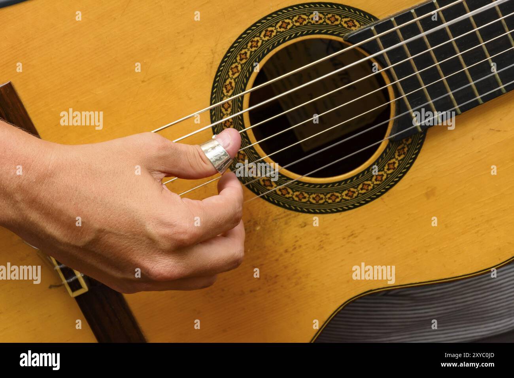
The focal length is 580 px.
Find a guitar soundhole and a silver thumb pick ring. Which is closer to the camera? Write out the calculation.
Guitar soundhole: pixel (320, 107), depth ≈ 34.7 cm
Silver thumb pick ring: pixel (216, 155), depth ≈ 29.2 cm
Compare the depths: 29.2 < 34.7
Closer to the camera: silver thumb pick ring
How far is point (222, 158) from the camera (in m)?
0.294
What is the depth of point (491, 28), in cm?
32.3
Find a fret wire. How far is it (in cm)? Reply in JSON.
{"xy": [395, 78], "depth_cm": 32.7}
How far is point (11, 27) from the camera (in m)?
0.315
